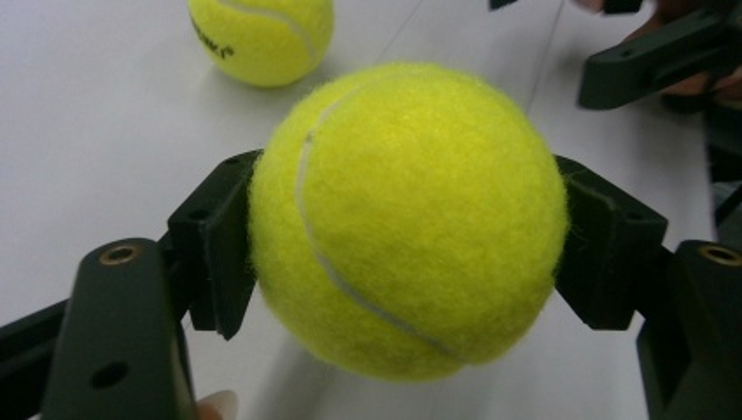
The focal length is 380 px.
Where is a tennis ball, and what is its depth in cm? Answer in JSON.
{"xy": [408, 223], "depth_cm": 5.0}
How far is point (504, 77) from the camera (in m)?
0.239
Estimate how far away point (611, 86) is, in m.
0.132
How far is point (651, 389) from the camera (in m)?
0.067
